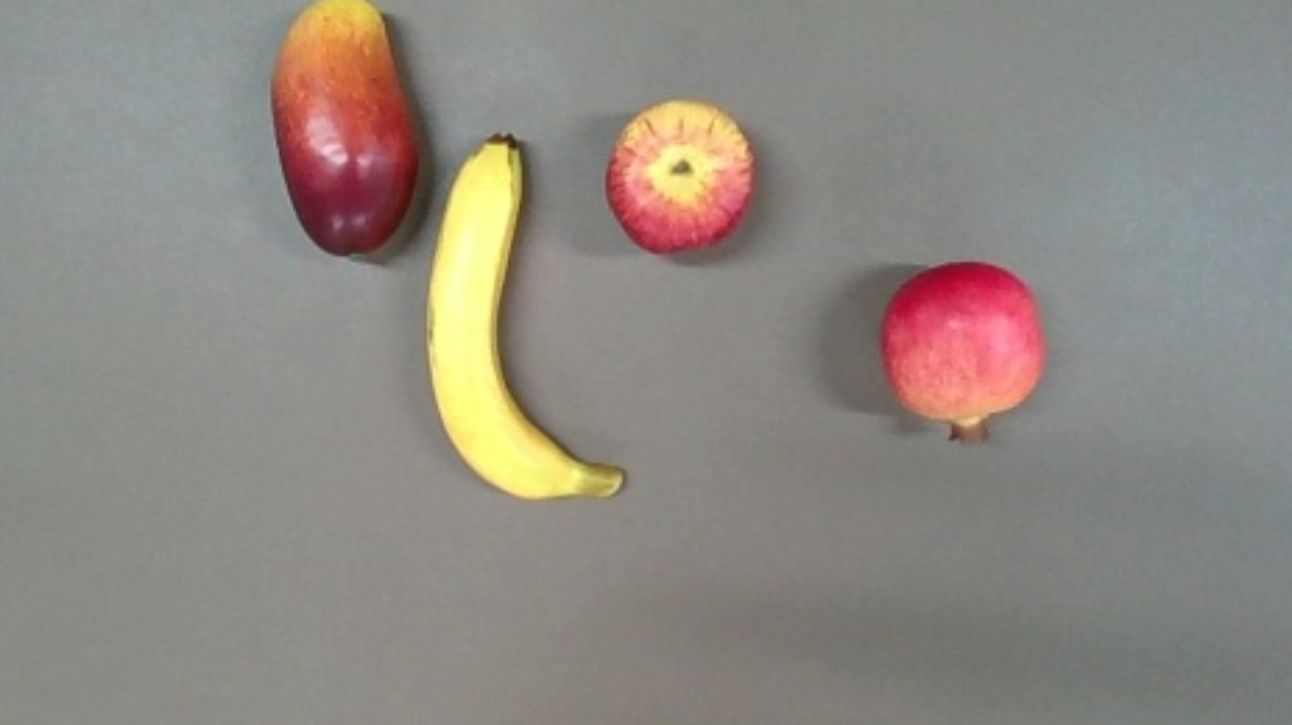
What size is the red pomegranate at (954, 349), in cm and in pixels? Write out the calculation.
Physical size ≈ 7.6 cm
Edge pixels: (902, 402), (1023, 282)
Apparent size = √((1023 - 902)² + (402 - 282)²) = 170 px
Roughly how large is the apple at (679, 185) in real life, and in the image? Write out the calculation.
Physical size ≈ 6.6 cm
Edge pixels: (679, 101), (679, 249)
Apparent size = 249 - 101 = 148 px
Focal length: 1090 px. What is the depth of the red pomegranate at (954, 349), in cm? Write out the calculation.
Distance = focal length × physical size / apparent size = 1090 × 7.6 / 170 = 48.7 cm
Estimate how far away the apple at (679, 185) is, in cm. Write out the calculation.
Distance = focal length × physical size / apparent size = 1090 × 6.6 / 148 = 48.6 cm
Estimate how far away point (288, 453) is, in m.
0.60
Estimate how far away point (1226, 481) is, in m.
0.57
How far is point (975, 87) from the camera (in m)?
0.53
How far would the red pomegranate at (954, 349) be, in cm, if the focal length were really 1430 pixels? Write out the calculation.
Distance = focal length × physical size / apparent size = 1430 × 7.6 / 170 = 63.9 cm
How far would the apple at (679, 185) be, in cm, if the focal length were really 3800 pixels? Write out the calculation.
Distance = focal length × physical size / apparent size = 3800 × 6.6 / 148 = 169.5 cm
